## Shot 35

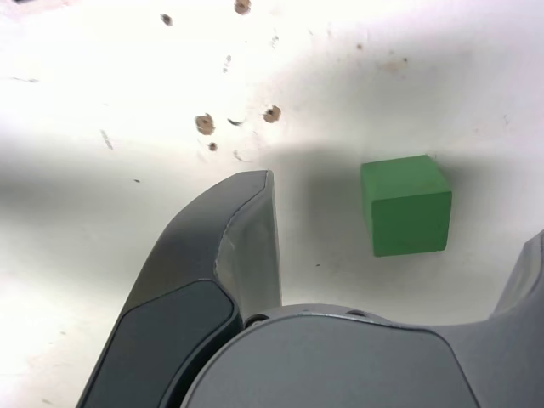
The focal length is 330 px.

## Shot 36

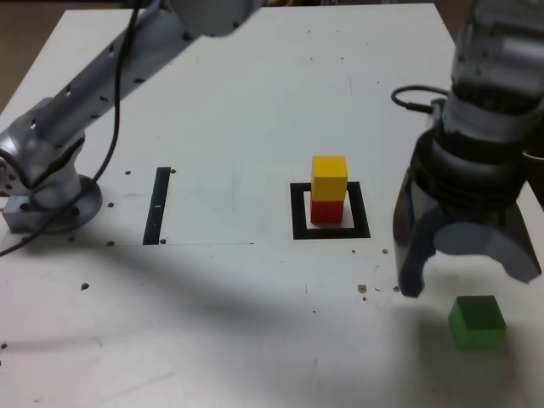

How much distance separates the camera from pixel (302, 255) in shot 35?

~0.248 m.

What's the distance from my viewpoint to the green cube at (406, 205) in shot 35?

~0.168 m.

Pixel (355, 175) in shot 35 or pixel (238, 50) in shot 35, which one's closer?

Pixel (238, 50) in shot 35.

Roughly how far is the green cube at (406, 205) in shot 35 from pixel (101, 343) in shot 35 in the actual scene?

~0.327 m.

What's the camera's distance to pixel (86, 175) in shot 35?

~0.220 m.

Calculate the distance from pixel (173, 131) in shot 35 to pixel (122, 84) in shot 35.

~0.037 m.

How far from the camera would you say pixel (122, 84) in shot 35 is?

~0.184 m.

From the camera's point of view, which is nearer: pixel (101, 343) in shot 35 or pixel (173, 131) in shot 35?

Pixel (173, 131) in shot 35.

